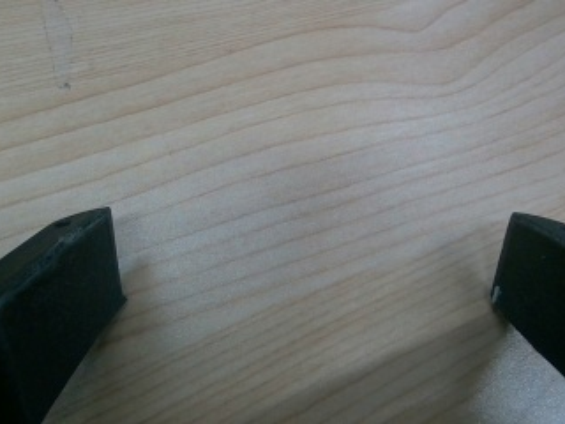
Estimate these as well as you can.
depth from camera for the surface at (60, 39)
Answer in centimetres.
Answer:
~13.3 centimetres
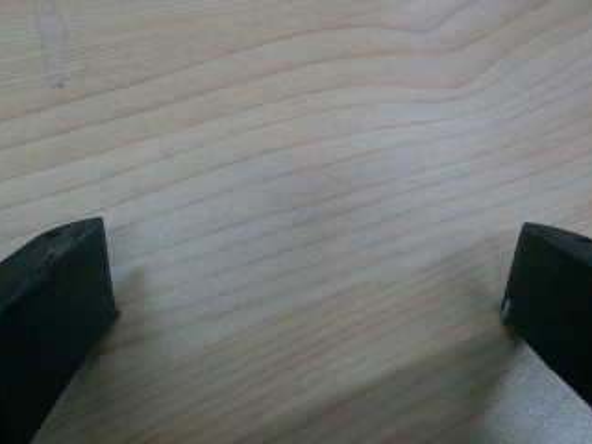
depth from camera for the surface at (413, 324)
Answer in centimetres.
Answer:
~9.9 centimetres
